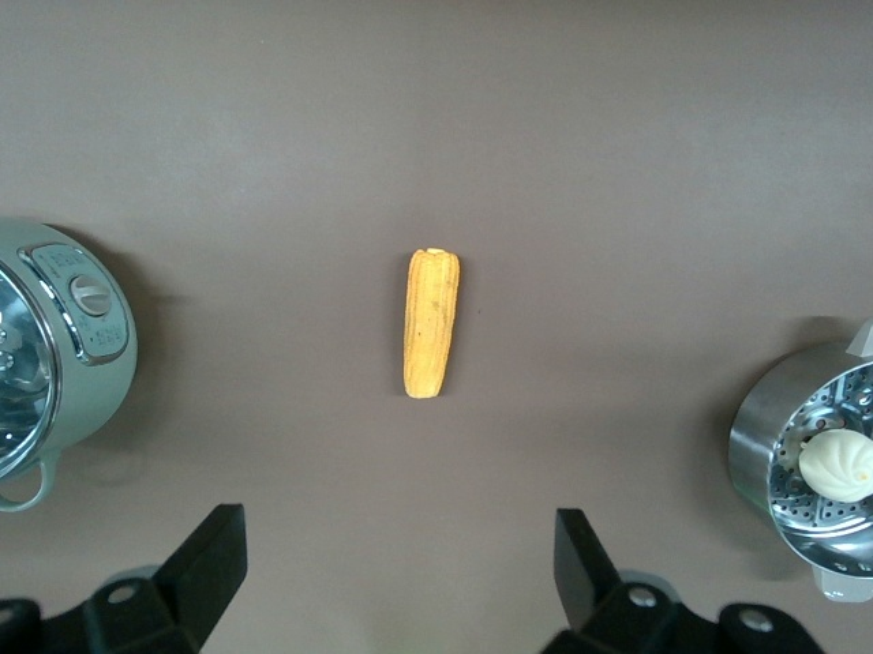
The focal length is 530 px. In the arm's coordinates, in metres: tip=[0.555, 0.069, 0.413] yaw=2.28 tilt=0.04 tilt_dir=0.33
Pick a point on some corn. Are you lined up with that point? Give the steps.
Corn: at (433, 323)
Where the gripper would land: (431, 331)
Error right in the picture ≈ 0.002 m
Error up in the picture ≈ 0.008 m
Picture right, in the arm's axes = (cos(yaw), sin(yaw)) = (cos(2.28), sin(2.28)) = (-0.651, 0.759)
Picture up, in the arm's axes = (-sin(yaw), cos(yaw)) = (-0.759, -0.651)
Move = error right · picture right + error up · picture up = 0.002 · (-0.651, 0.759) + 0.008 · (-0.759, -0.651) = (-0.007, -0.004) m
Goal = tip + move = (0.555, 0.069) + (-0.007, -0.004) = (0.548, 0.065) m
Distance to move = √((-0.007)² + (-0.004)²) = 0.008 m
Lined up (within 0.02 m)? 0.008 < 0.02, so yes
